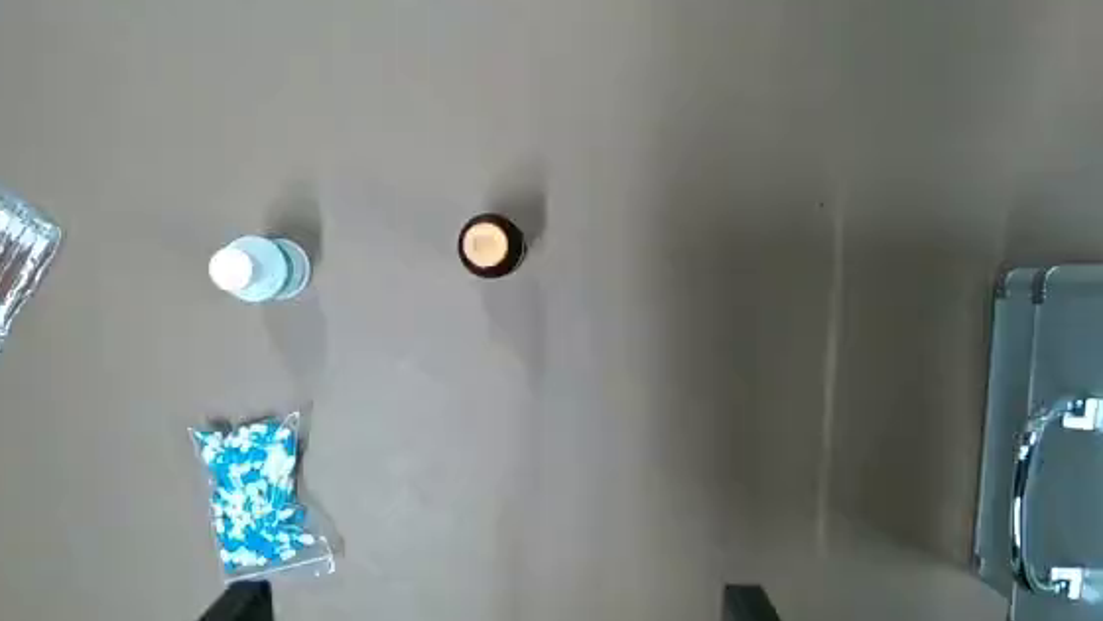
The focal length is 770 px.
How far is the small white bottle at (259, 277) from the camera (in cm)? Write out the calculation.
Actual size ~ 4.5 cm
Edge pixels: (259, 237), (259, 302)
Apparent size = 302 - 237 = 65 px
Depth = focal length * actual size / apparent size = 770 * 4.5 / 65 = 53.3 cm
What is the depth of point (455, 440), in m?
0.611
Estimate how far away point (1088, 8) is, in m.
0.570
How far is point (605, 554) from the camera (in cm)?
61.8
